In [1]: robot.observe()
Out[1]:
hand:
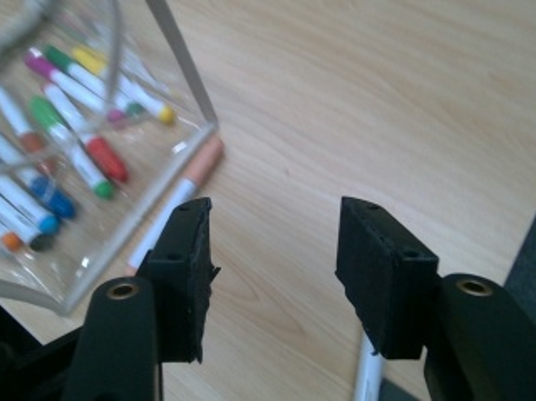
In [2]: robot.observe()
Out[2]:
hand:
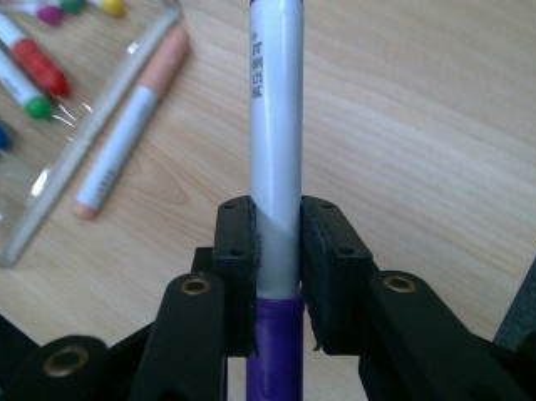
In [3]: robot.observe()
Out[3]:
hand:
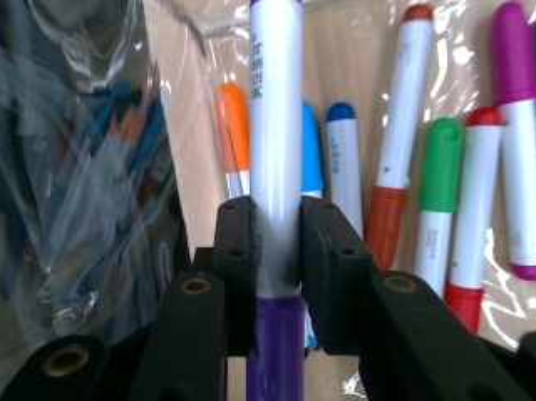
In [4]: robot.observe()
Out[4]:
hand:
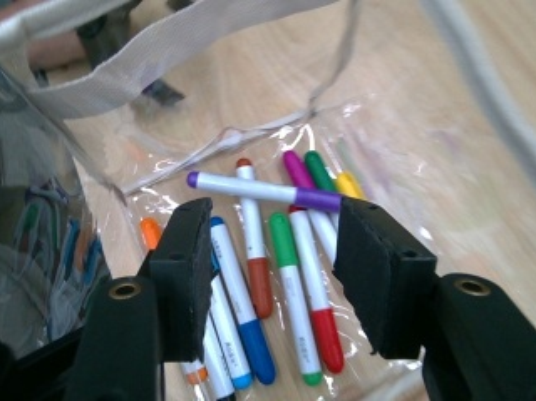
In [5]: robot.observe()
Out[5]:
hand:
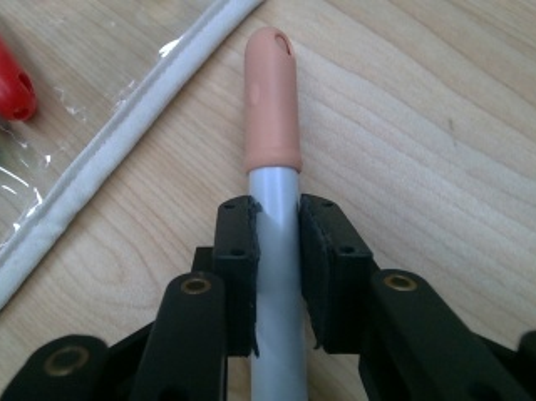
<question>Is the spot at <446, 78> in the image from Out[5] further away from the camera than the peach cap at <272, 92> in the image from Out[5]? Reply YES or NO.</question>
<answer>YES.</answer>
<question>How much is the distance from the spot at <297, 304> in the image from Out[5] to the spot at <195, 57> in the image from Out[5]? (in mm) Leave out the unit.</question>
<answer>86</answer>
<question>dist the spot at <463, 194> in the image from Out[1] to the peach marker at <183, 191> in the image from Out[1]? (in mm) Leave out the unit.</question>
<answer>226</answer>
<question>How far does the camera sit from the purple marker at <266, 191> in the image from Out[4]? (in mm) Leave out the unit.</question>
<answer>300</answer>
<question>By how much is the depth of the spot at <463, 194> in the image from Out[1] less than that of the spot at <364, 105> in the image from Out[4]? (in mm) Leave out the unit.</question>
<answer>56</answer>
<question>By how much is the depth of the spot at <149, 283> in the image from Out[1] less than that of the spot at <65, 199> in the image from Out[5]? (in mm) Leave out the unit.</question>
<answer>37</answer>
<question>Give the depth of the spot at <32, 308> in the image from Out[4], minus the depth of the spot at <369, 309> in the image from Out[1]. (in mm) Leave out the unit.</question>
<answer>221</answer>
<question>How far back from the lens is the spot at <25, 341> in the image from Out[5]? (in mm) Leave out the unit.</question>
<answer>106</answer>
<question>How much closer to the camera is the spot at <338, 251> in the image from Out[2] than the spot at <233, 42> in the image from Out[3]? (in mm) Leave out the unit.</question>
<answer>119</answer>
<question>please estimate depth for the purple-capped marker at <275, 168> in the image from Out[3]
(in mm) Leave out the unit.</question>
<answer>102</answer>
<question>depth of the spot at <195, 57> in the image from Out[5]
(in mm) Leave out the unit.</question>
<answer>119</answer>
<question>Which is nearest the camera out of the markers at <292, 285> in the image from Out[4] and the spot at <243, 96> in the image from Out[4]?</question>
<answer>markers at <292, 285> in the image from Out[4]</answer>
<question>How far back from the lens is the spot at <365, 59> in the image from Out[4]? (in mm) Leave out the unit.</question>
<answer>378</answer>
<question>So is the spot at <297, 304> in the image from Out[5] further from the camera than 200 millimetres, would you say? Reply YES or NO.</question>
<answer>NO.</answer>
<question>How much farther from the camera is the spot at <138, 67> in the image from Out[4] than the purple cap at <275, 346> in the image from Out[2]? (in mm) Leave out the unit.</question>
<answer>81</answer>
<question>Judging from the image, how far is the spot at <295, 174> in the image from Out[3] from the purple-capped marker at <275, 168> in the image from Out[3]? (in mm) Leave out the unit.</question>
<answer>7</answer>
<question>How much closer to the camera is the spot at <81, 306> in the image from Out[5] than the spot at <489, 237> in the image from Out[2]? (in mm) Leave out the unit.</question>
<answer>99</answer>
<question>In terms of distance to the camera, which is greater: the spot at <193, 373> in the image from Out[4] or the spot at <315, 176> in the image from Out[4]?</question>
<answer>spot at <315, 176> in the image from Out[4]</answer>
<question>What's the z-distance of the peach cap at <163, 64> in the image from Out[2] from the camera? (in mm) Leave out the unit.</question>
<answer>223</answer>
